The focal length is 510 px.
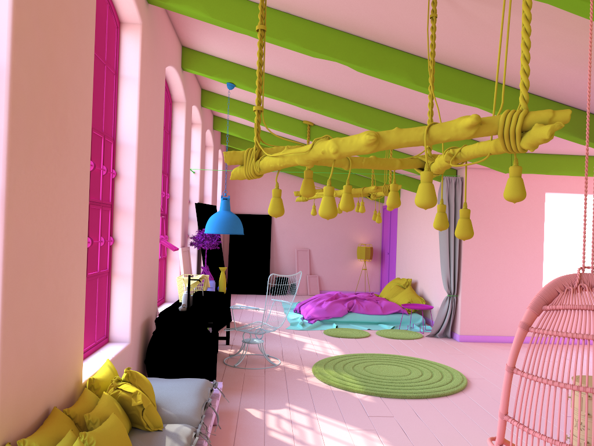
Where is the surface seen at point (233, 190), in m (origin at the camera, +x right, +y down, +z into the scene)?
(-1.78, -1.07, 14.43)

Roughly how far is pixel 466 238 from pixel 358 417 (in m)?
2.76

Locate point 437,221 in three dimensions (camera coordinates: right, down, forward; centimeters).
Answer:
(92, -5, 336)

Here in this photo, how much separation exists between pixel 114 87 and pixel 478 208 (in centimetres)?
629

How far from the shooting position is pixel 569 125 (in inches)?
194

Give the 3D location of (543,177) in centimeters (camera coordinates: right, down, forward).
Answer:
(419, -87, 875)

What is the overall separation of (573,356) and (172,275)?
613cm

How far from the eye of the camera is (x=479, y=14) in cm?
381

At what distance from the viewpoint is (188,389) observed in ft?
13.2

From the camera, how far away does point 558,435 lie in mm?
2207

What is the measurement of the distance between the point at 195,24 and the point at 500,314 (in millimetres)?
6596

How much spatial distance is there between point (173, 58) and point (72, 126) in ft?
11.2

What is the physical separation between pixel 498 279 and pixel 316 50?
18.6 feet

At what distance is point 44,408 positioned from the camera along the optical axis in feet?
9.23

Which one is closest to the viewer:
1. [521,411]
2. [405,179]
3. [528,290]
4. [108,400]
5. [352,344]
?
[108,400]

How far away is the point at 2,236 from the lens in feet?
7.64

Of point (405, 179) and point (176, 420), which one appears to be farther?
point (405, 179)

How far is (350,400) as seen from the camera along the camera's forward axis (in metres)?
5.40

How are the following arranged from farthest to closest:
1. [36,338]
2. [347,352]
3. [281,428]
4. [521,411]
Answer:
1. [347,352]
2. [521,411]
3. [281,428]
4. [36,338]

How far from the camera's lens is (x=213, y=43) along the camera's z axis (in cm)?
626

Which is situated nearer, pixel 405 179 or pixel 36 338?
pixel 36 338

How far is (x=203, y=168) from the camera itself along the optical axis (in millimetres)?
9446

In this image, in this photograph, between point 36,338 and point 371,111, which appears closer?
point 36,338
